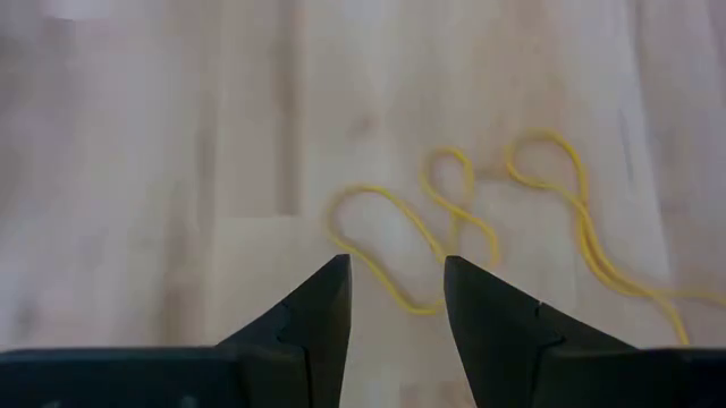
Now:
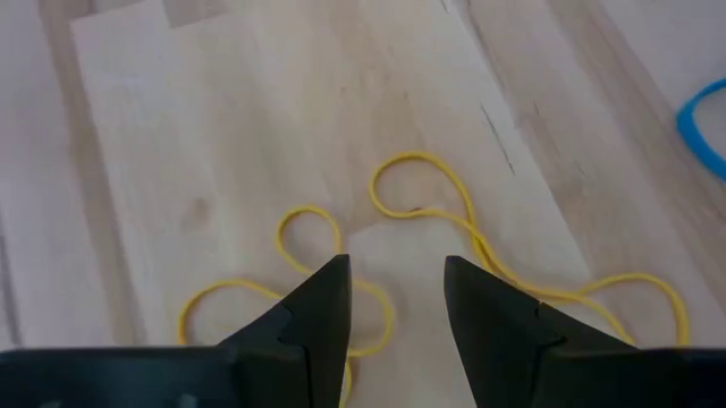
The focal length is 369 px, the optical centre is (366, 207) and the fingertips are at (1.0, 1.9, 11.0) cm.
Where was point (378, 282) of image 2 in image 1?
[492, 228]
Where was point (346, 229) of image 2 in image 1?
[480, 177]
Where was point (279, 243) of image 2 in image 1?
[423, 171]
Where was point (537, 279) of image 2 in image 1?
[625, 270]
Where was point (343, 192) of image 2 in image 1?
[485, 148]
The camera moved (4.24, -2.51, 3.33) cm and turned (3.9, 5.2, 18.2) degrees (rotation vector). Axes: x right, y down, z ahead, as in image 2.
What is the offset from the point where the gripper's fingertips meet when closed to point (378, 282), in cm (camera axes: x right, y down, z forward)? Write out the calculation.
In image 1: (492, 228)
Lens distortion: small
With the camera's turn undone = (492, 228) rotated by (-3.9, -5.2, -18.2) degrees = (461, 218)
Disparity in x = 461 − 378 = 83 px
Pixels from centre = 461 − 366 = 95 px
Depth = (focal length × move right − pixels from centre × move ahead) / disparity = (369 × 4.24 − 95 × 3.33) / 83 = (1564.56 − 316.35) / 83 = 1248.21 / 83 = 15.0 cm
Right of the camera = (x − centre x) × depth / focal length = (378 − 366) × 15.0 / 369 = 0.5 cm
Down from the camera = (y − centre y) × depth / focal length = (282 − 207) × 15.0 / 369 = 3.0 cm
From the fingertips = (right, down, depth) − fingertips = (0.5, 3.0, 15.0) − (1.0, 1.9, 11.0) = (-0.5, 1.1, 4.0) cm
Between the fingers? no
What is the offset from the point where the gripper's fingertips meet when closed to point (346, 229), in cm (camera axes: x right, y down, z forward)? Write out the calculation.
In image 1: (480, 177)
Lens distortion: small
With the camera's turn undone = (480, 177) rotated by (-3.9, -5.2, -18.2) degrees = (434, 174)
Disparity in x = 434 − 346 = 88 px
Pixels from centre = 434 − 366 = 68 px
Depth = (focal length × move right − pixels from centre × move ahead) / disparity = (369 × 4.24 − 68 × 3.33) / 88 = (1564.56 − 226.44) / 88 = 1338.12 / 88 = 15.2 cm
Right of the camera = (x − centre x) × depth / focal length = (346 − 366) × 15.2 / 369 = -0.8 cm
Down from the camera = (y − centre y) × depth / focal length = (229 − 207) × 15.2 / 369 = 0.9 cm
From the fingertips = (right, down, depth) − fingertips = (-0.8, 0.9, 15.2) − (1.0, 1.9, 11.0) = (-1.8, -1.0, 4.2) cm
Between the fingers? no
